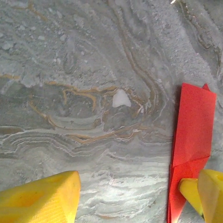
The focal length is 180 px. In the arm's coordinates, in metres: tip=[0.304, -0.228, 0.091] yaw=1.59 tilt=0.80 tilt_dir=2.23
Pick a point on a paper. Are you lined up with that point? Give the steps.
Paper: pixel (193, 121)
Where the gripper would land, going straight down: (79, 153)
Error right in the image ≈ 0.159 m
Error up in the image ≈ 0.021 m
Image right, in the arm's axes = (cos(yaw), sin(yaw)) = (cos(1.59), sin(1.59)) = (-0.019, 1.000)
Image up, in the arm's axes = (-sin(yaw), cos(yaw)) = (-1.000, -0.019)
Move = error right × image right + error up × image up = 0.159 × (-0.019, 1.000) + 0.021 × (-1.000, -0.019) = (-0.024, 0.159) m
Goal = tip + move = (0.304, -0.228) + (-0.024, 0.159) = (0.280, -0.069) m
Distance to move = √((-0.024)² + 0.159²) = 0.161 m
Lined up (within 0.02 m)? 0.161 ≥ 0.02, so no
